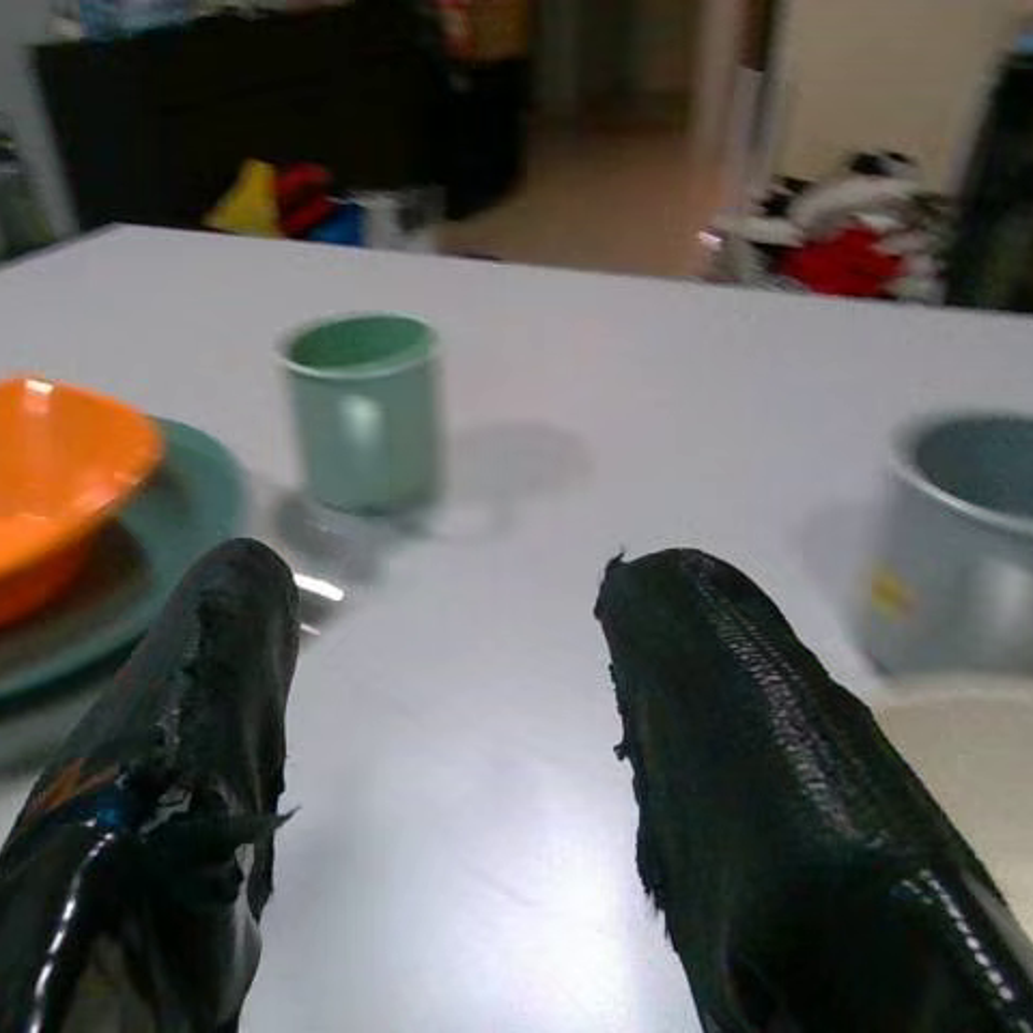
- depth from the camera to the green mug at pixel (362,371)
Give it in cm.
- Looks like 39 centimeters.
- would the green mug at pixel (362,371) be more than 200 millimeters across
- No
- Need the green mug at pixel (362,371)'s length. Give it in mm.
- Roughly 98 millimeters.
